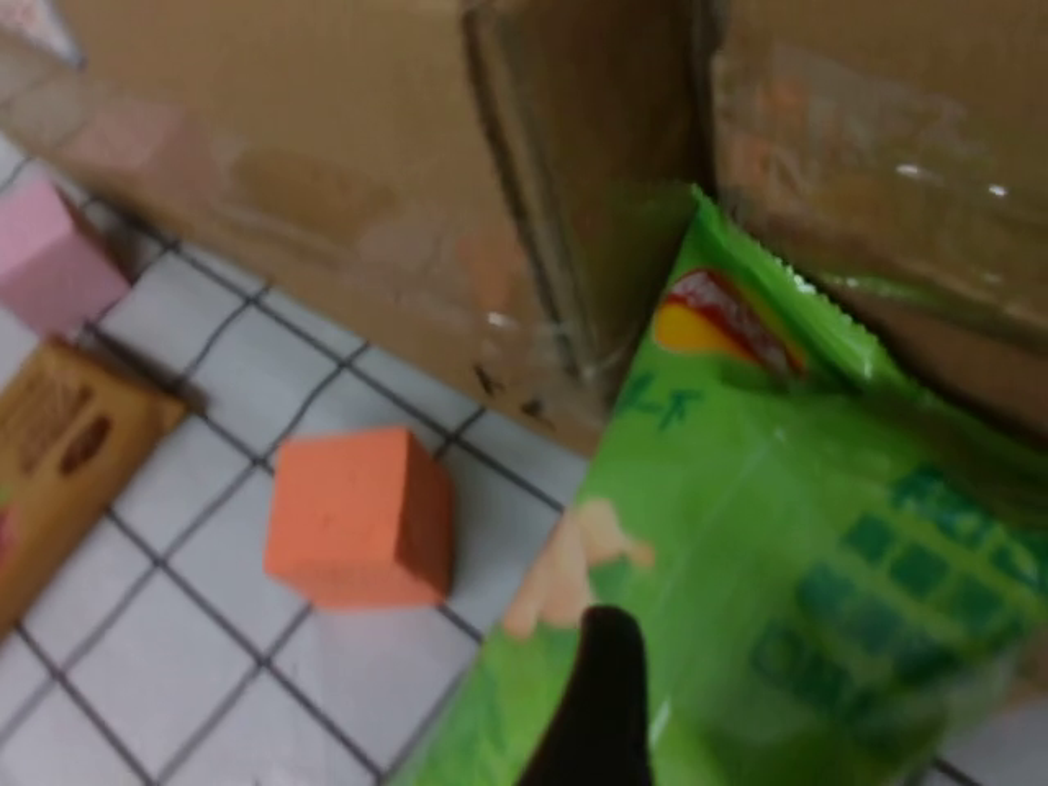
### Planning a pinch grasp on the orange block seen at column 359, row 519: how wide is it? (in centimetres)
Roughly 4.9 centimetres

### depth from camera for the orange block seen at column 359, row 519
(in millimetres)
Roughly 242 millimetres

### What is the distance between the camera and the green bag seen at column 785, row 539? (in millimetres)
Roughly 167 millimetres

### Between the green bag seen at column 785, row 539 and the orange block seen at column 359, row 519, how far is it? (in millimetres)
Roughly 112 millimetres

